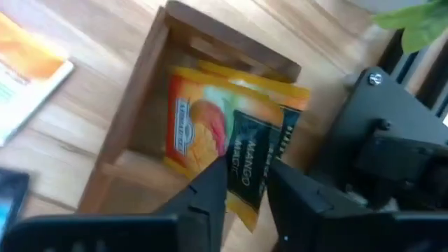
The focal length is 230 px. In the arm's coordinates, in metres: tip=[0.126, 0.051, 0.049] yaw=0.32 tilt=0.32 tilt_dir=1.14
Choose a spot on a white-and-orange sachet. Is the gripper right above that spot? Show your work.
White-and-orange sachet: at (29, 77)
Going straight down, the gripper lands at: (249, 165)
Error right in the image ≈ -0.119 m
Error up in the image ≈ 0.044 m
Image right, in the arm's axes = (cos(yaw), sin(yaw)) = (cos(0.32), sin(0.32)) = (0.949, 0.315)
Image up, in the arm's axes = (-sin(yaw), cos(yaw)) = (-0.315, 0.949)
Move = error right * image right + error up * image up = -0.119 * (0.949, 0.315) + 0.044 * (-0.315, 0.949) = (-0.127, 0.004) m
New position = tip + move = (0.126, 0.051) + (-0.127, 0.004) = (-0.001, 0.055) m
Length of the move = sqrt((-0.127)^2 + 0.004^2) = 0.127 m
Lined up (within 0.02 m)? 0.127 >= 0.02, so no
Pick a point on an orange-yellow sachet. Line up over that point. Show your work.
Orange-yellow sachet: at (203, 126)
Going straight down, the gripper lands at: (249, 165)
Error right in the image ≈ -0.021 m
Error up in the image ≈ 0.017 m
Image right, in the arm's axes = (cos(yaw), sin(yaw)) = (cos(0.32), sin(0.32)) = (0.949, 0.315)
Image up, in the arm's axes = (-sin(yaw), cos(yaw)) = (-0.315, 0.949)
Move = error right * image right + error up * image up = -0.021 * (0.949, 0.315) + 0.017 * (-0.315, 0.949) = (-0.025, 0.010) m
New position = tip + move = (0.126, 0.051) + (-0.025, 0.010) = (0.101, 0.061) m
Length of the move = sqrt((-0.025)^2 + 0.010^2) = 0.027 m
Lined up already (within 0.02 m)? 0.027 >= 0.02, so no
